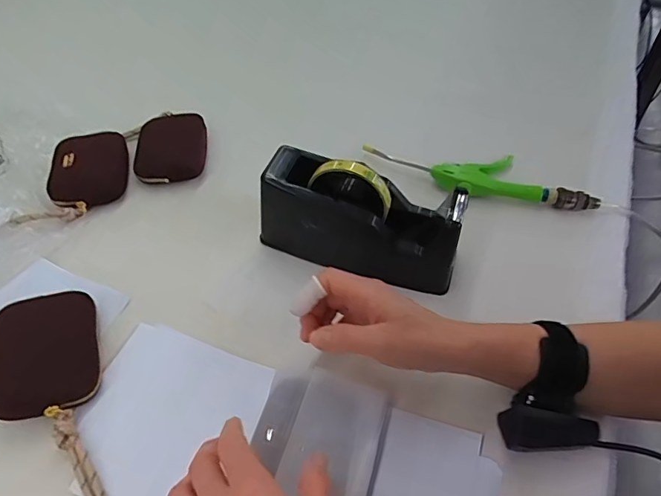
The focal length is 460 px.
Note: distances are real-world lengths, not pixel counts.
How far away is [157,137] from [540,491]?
1.756 ft

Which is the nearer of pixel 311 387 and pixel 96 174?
pixel 311 387

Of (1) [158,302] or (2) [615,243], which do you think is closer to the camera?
(1) [158,302]

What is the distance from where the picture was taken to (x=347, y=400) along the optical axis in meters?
0.359

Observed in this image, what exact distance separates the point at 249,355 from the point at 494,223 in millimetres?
318

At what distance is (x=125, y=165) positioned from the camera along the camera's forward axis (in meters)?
0.546

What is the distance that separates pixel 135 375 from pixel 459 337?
0.884 ft

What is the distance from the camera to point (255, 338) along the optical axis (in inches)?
16.65

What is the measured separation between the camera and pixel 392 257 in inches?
17.42

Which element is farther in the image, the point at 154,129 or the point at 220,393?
the point at 154,129

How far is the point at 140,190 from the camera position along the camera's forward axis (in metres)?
0.529

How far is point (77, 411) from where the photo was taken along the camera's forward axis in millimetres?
366

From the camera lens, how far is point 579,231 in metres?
0.534

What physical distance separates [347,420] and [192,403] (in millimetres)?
130

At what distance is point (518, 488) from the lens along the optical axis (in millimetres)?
347

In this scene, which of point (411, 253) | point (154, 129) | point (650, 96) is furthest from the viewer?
point (650, 96)

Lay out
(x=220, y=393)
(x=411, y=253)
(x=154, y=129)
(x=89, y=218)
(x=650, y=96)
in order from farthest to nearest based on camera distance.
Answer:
(x=650, y=96)
(x=154, y=129)
(x=89, y=218)
(x=411, y=253)
(x=220, y=393)

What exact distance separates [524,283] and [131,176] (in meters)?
0.480

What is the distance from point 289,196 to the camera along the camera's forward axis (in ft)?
1.421

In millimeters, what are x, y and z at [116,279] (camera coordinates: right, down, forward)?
(-215, 32, 459)

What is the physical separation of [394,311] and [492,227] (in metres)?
0.251

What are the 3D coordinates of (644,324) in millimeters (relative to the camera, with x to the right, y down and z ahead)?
(242, 59, 353)

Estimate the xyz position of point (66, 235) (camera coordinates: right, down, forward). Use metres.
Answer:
(-0.280, -0.013, 0.482)
